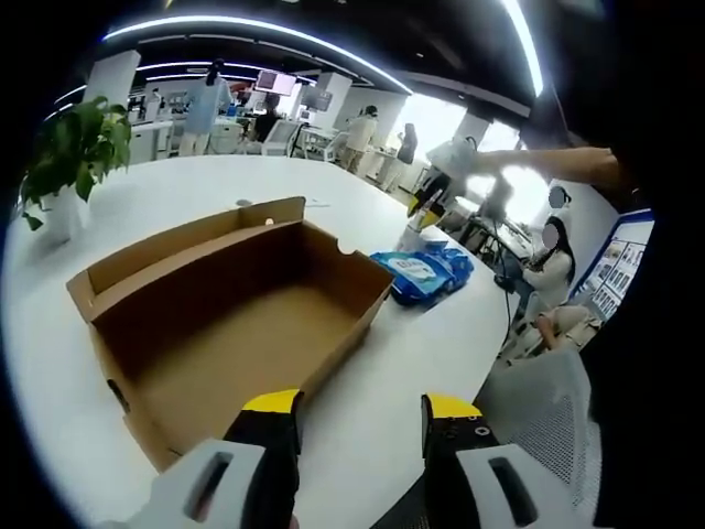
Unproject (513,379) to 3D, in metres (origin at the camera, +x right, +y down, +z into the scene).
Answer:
(0.243, 0.150, 0.292)

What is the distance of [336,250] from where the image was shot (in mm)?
297

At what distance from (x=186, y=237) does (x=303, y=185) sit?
1.649 ft

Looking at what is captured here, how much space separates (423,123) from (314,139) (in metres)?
2.428

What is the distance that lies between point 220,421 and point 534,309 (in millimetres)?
1773

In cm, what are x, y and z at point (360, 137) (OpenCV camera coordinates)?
(-1.8, -206.3, 274.4)

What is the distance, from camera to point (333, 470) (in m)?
0.162

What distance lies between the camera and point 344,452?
180mm

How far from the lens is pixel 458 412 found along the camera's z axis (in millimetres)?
84

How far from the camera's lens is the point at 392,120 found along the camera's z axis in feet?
13.333

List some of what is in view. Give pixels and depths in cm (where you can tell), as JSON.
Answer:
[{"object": "grey mesh chair", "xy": [542, 410]}, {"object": "potted plant", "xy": [68, 154]}, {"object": "blue wipes pack", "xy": [416, 274]}, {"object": "clear bottle", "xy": [412, 234]}, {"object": "brown cardboard shoe box", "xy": [355, 278], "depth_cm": 30.1}]

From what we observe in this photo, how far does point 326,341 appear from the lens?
0.272 meters

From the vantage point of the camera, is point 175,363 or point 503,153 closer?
point 175,363

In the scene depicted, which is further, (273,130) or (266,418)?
(273,130)

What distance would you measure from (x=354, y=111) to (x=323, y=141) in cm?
242.5

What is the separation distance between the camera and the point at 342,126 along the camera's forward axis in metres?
4.432

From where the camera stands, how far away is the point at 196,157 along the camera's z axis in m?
0.659

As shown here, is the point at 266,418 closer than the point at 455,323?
Yes
